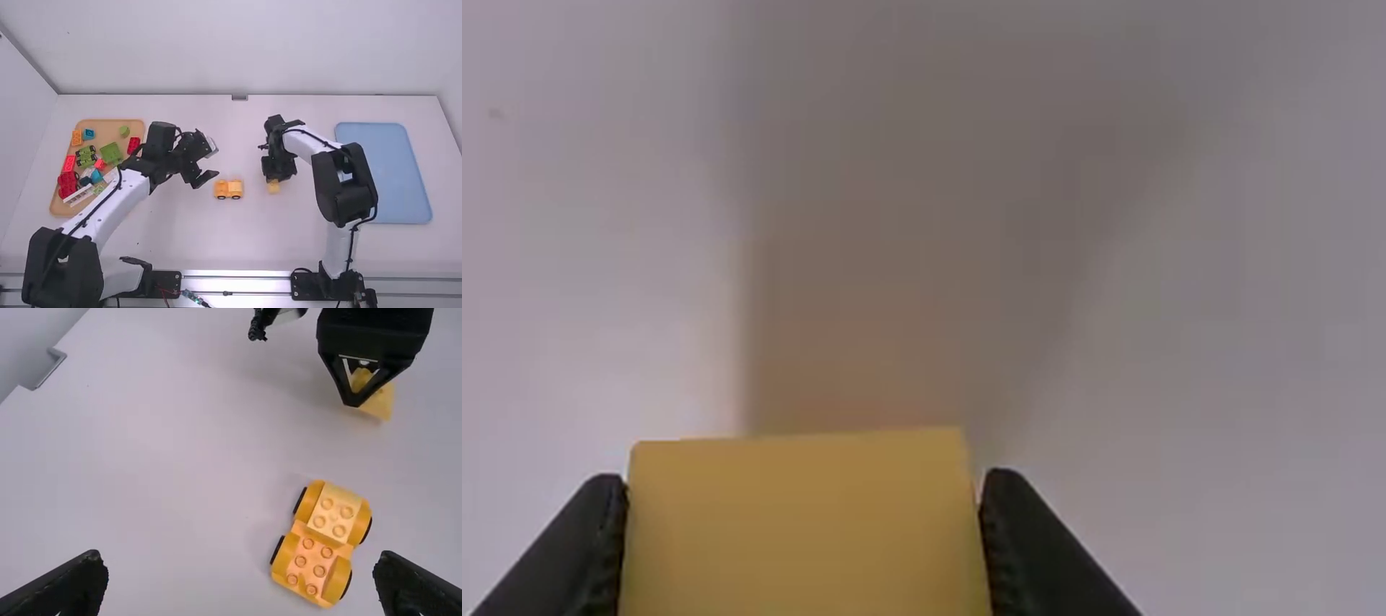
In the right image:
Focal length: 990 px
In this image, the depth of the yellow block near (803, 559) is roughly 8.5 cm.
